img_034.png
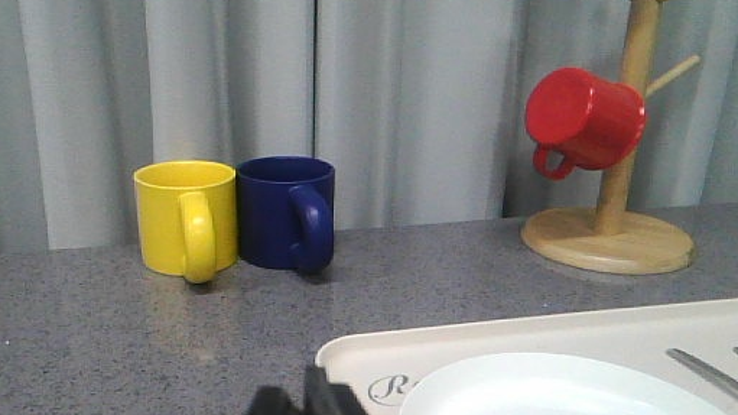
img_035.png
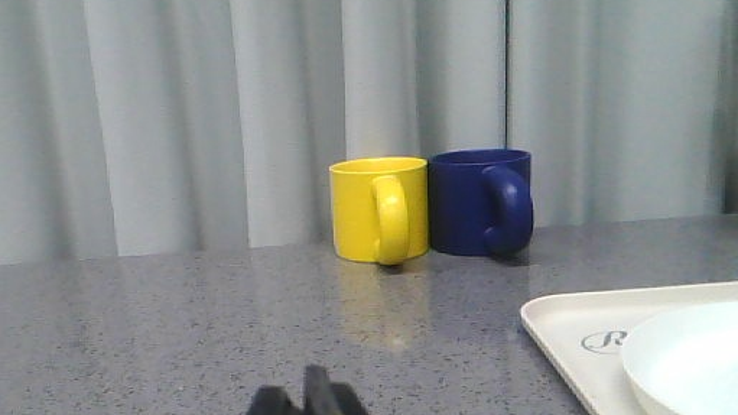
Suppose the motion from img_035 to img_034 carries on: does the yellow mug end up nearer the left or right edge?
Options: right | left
left
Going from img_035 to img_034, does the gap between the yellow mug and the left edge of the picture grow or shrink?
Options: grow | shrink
shrink
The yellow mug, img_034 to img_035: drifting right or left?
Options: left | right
right
